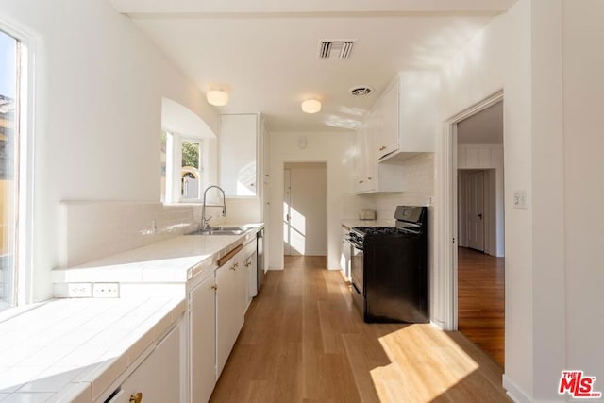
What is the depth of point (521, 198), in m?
1.71
